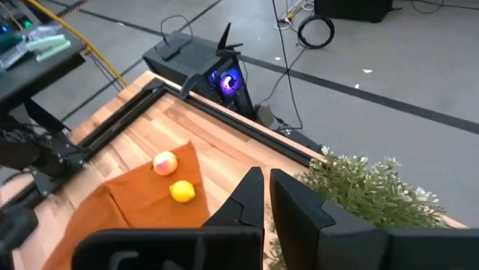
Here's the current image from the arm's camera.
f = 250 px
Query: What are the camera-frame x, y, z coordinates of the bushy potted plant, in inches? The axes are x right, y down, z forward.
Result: 4.7, 1.9, 8.9
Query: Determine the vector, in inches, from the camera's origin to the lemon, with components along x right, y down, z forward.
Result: -4.4, 4.0, 19.2
